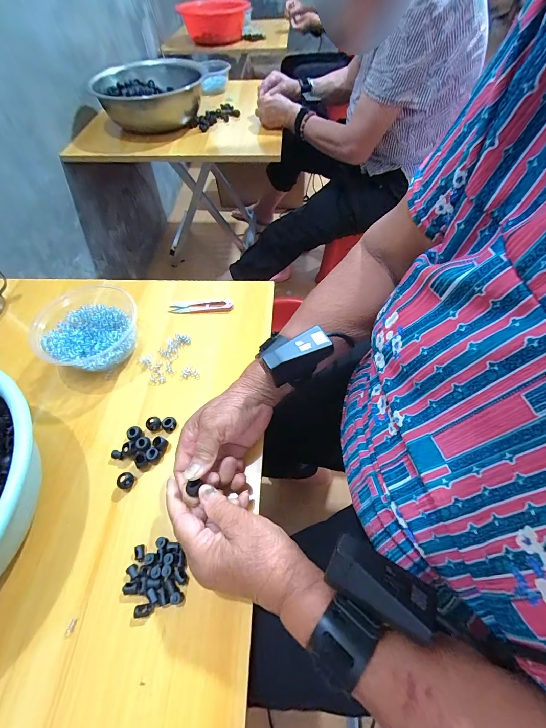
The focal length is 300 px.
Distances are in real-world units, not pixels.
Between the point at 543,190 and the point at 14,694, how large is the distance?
1.720ft

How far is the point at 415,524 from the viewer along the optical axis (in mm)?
232

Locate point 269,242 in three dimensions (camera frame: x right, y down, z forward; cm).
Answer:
(-1.2, -36.9, 91.6)

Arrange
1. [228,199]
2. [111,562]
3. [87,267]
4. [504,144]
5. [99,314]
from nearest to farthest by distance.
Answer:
[504,144], [111,562], [99,314], [87,267], [228,199]

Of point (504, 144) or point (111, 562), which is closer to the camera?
point (504, 144)

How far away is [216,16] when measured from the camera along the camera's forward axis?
3.805ft

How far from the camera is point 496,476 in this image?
0.572 ft

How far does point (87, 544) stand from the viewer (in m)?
0.318

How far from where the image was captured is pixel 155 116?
2.549 ft

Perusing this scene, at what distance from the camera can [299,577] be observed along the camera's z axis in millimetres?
234

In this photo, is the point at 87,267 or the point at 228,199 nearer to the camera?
the point at 87,267

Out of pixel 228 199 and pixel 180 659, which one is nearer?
pixel 180 659

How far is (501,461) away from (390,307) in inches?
4.99

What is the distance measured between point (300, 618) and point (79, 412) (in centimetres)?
35.1

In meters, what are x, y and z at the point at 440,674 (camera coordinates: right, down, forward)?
(0.101, 0.187, 0.183)

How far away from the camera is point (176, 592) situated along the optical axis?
285 millimetres

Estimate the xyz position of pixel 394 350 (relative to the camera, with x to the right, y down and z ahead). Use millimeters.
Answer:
(93, -10, 231)

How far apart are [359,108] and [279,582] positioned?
0.948m

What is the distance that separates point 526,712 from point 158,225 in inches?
62.92

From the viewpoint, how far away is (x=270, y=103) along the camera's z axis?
83.7 cm

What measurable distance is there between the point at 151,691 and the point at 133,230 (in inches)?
51.40

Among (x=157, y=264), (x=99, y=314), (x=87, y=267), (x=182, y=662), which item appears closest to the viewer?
(x=182, y=662)

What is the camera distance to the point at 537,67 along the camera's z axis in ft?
0.453
